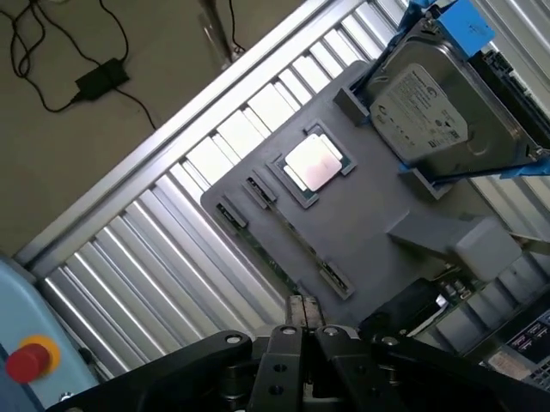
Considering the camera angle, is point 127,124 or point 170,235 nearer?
point 170,235

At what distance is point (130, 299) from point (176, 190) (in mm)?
121

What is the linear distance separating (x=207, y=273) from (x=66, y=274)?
143mm

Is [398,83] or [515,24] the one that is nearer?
[398,83]

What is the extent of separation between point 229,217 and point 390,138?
16.0 cm

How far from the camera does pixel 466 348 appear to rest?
329mm

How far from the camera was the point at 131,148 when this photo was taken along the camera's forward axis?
1185mm

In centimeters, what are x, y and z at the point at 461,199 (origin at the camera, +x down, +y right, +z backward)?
(-1.0, 18.0, -32.3)

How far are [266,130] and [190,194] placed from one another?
98 millimetres

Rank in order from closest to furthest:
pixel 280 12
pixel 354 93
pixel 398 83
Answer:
pixel 398 83 → pixel 354 93 → pixel 280 12

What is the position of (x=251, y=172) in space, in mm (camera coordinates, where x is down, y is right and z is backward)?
(-33, -20, -302)

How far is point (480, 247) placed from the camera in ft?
0.610

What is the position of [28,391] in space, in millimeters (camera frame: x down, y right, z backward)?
(162, -219, -299)

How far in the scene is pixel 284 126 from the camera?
32.3 cm

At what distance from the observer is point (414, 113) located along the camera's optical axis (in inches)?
9.44

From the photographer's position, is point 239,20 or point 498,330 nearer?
point 498,330

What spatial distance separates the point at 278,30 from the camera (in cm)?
32.6

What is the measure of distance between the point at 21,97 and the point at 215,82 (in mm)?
1239

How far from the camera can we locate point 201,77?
1.166m

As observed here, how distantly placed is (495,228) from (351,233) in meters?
0.147

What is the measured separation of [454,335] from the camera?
337mm

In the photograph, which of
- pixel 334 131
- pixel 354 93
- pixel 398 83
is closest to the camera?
pixel 398 83

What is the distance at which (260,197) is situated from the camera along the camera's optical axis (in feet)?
0.985
